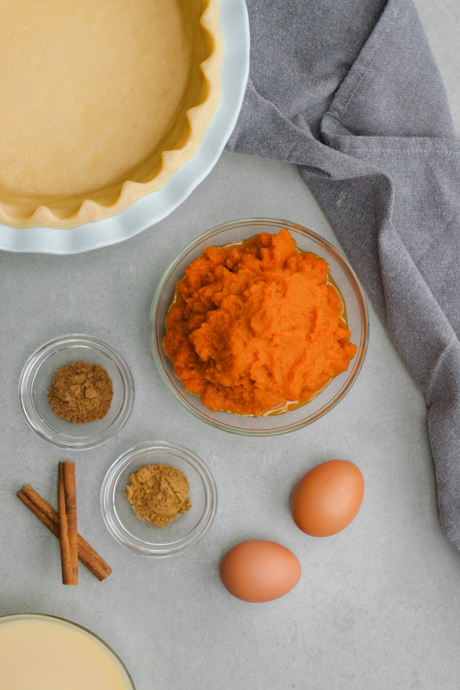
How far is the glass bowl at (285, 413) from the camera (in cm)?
91.9
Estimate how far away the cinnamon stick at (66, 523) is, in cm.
91.9
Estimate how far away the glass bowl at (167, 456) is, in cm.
93.5
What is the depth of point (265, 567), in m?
0.911
